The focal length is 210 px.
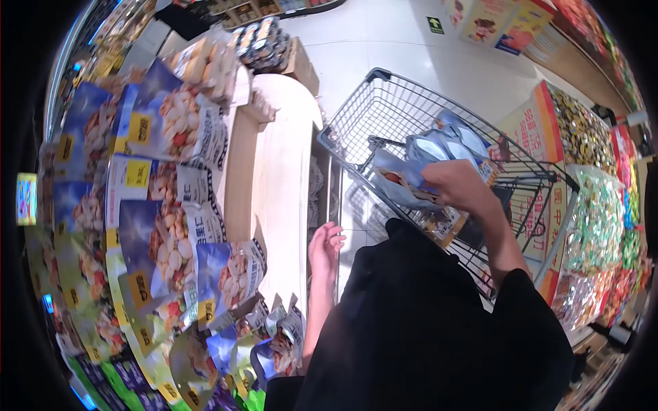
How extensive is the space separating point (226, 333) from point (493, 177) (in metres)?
1.00

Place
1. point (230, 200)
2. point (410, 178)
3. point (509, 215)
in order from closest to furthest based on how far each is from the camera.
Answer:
1. point (410, 178)
2. point (230, 200)
3. point (509, 215)

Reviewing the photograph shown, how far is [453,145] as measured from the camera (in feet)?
1.82

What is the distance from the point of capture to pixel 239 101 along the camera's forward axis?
19.91 inches

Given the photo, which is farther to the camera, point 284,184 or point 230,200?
point 284,184

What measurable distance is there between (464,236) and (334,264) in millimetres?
521

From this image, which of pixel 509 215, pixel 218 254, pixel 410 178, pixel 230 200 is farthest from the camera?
pixel 509 215

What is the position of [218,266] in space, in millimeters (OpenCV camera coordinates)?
(-273, 130, 412)

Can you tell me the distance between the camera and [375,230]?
4.341ft

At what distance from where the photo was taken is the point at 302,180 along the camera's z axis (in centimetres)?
62.1

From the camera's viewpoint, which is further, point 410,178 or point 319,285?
point 319,285

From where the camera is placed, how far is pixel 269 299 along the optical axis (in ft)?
2.11

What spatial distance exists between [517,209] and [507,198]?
43.1 cm

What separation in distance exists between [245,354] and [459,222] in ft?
2.69

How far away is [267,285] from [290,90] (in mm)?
804

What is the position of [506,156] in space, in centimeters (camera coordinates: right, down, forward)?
(97.3, -30.6, 90.5)

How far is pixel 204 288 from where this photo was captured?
1.190 ft

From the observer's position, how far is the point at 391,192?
0.50 metres

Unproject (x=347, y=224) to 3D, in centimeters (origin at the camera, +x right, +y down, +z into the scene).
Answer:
(5.3, 9.4, 133.6)

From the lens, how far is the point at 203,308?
0.35 m

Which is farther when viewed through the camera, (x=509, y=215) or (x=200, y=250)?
(x=509, y=215)

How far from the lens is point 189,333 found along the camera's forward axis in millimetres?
317

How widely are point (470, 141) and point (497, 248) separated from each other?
44.9 cm
